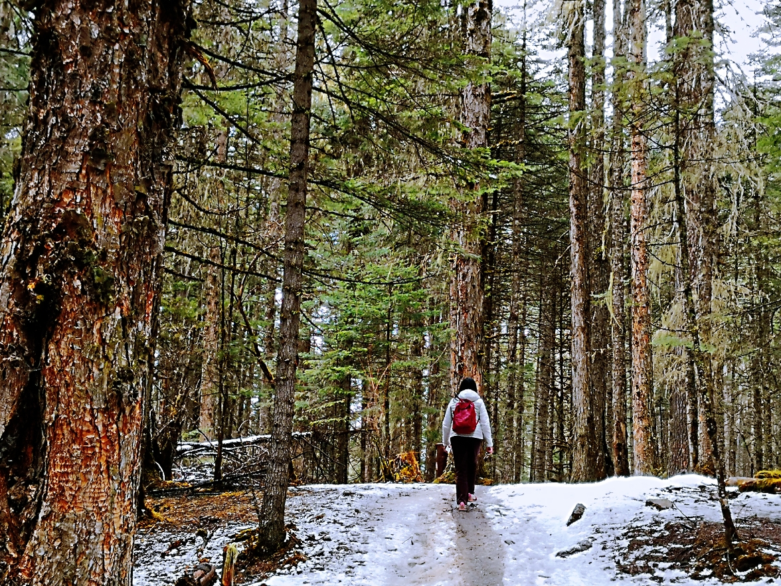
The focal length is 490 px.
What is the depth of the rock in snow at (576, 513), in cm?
669.1
